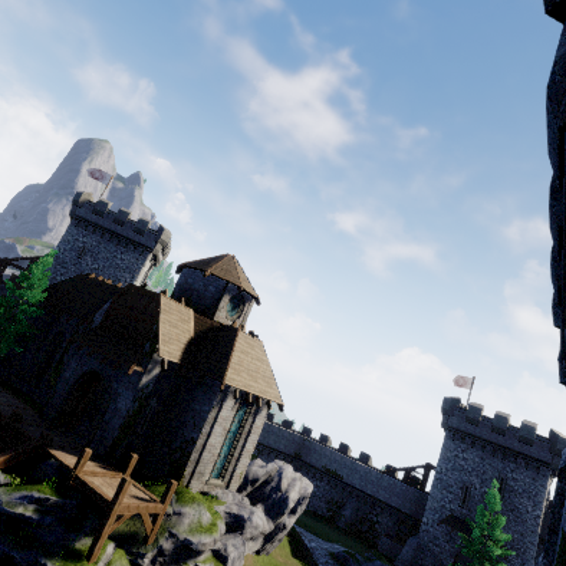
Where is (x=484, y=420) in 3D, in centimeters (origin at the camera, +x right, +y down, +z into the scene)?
(2081, 1377, 4853)

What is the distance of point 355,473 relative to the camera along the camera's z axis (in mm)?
56368

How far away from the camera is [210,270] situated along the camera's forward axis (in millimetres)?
30965

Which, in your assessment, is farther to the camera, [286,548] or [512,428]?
[512,428]

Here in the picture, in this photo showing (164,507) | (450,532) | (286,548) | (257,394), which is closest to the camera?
(164,507)

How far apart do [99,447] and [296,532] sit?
21.4 meters

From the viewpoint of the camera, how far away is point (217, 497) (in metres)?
27.4

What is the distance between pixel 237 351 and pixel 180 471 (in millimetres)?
7074

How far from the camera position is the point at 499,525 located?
127 ft

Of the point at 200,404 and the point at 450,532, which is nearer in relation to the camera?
the point at 200,404

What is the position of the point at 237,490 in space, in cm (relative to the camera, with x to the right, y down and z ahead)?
(-279, 1270, 3028)

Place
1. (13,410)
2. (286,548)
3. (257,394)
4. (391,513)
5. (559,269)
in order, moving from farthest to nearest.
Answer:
(391,513)
(286,548)
(257,394)
(13,410)
(559,269)

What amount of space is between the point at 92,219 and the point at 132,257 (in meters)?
6.44

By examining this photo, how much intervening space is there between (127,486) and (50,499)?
10.5 ft

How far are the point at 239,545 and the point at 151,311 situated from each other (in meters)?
13.4

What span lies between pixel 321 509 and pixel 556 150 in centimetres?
5865

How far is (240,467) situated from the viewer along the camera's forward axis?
2983 centimetres

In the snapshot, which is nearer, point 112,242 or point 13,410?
point 13,410

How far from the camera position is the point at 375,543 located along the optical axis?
173 ft

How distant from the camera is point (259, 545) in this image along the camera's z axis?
2929 cm

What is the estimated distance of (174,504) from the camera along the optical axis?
24.0 meters

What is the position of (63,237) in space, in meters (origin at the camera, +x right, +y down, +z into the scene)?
(-25.32, -5.58, 53.56)

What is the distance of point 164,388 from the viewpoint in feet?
90.2
